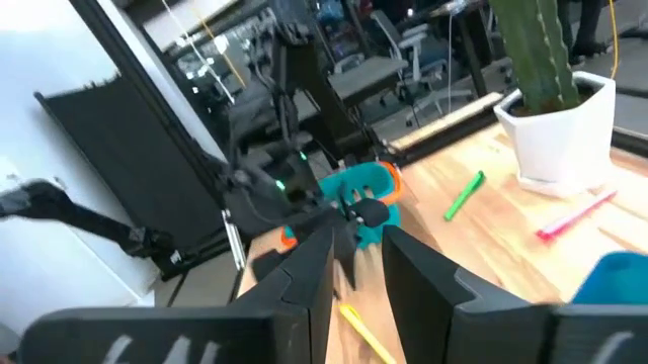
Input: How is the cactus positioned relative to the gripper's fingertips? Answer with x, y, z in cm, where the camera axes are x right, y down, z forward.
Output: 23.3, -22.2, 29.2
